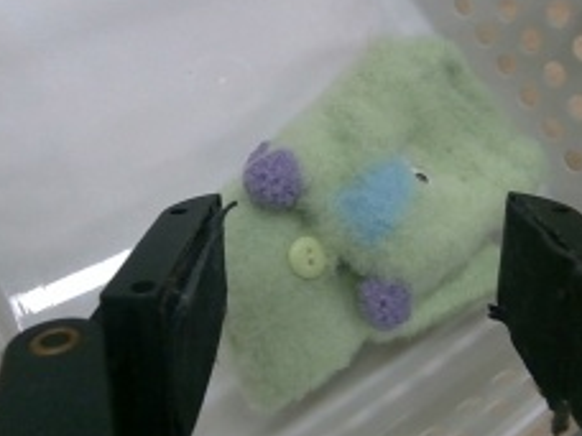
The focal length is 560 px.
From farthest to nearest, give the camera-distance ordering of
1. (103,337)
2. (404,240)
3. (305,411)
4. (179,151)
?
1. (179,151)
2. (305,411)
3. (404,240)
4. (103,337)

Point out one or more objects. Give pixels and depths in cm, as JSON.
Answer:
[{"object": "yellow button", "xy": [307, 258], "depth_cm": 15.2}]

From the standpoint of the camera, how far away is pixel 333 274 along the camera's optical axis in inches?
6.10

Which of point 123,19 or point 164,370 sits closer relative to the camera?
point 164,370

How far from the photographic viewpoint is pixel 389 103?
159 mm

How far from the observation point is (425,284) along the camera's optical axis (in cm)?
15.4

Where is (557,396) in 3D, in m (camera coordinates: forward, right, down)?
(0.078, 0.038, 0.026)

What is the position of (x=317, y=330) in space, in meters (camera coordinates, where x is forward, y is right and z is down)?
(0.152, 0.008, 0.030)

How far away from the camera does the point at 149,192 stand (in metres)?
0.19

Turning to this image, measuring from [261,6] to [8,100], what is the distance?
0.10m

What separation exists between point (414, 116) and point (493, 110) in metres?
0.03

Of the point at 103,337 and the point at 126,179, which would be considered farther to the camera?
the point at 126,179

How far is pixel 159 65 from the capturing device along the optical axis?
0.21 metres

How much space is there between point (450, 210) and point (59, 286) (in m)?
0.12

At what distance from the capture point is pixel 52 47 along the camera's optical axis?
0.655ft

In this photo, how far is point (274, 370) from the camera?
0.485 feet

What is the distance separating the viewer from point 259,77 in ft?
0.70
